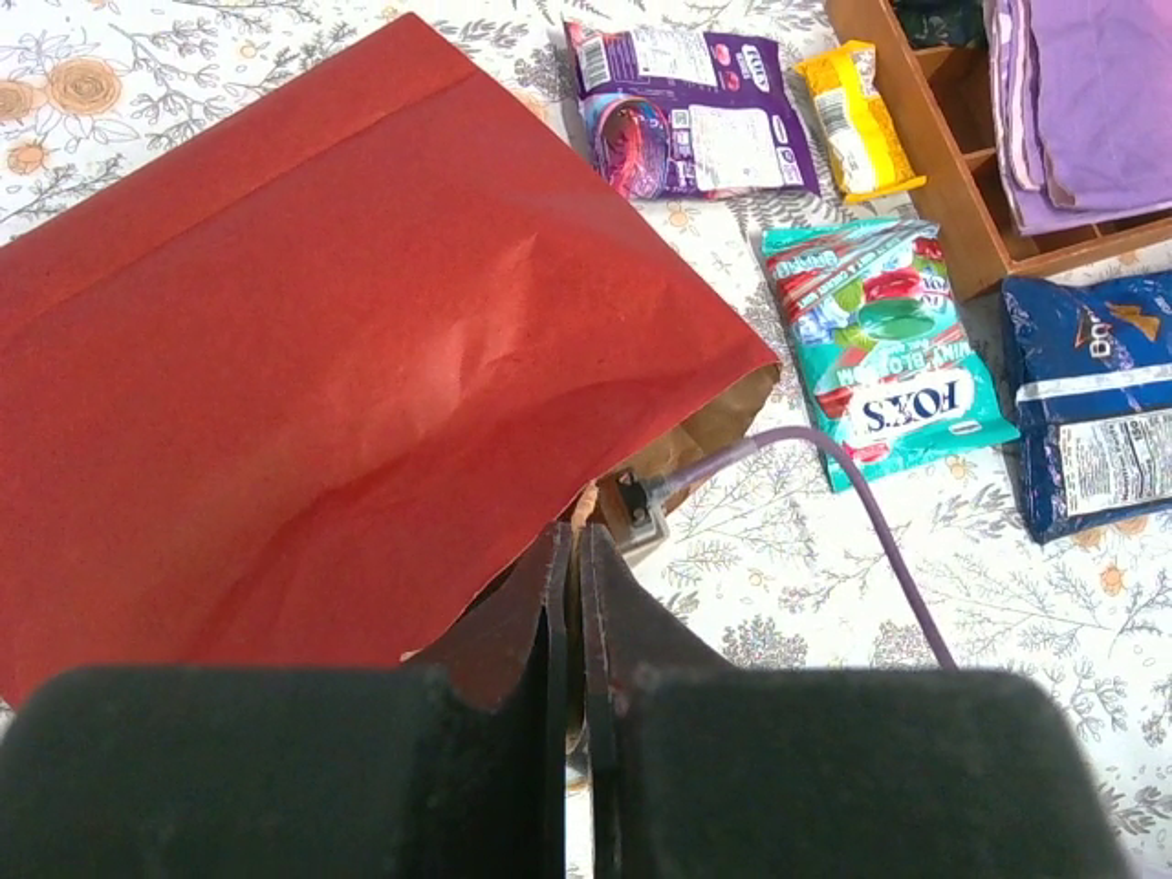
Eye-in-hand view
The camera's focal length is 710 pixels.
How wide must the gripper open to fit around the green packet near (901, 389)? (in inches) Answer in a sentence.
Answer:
Measured across, the green packet near (901, 389) comes to 4 in.
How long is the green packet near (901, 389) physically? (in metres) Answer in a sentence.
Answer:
At full length, the green packet near (901, 389) measures close to 0.17 m.
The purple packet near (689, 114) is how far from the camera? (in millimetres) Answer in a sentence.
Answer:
The purple packet near (689, 114) sits 473 mm from the camera.
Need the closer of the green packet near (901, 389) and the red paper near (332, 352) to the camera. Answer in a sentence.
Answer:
Of the red paper near (332, 352) and the green packet near (901, 389), the one nearer the lens is the red paper.
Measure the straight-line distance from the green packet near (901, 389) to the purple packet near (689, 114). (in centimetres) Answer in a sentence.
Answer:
A string stretched from the green packet near (901, 389) to the purple packet near (689, 114) would measure 23 cm.
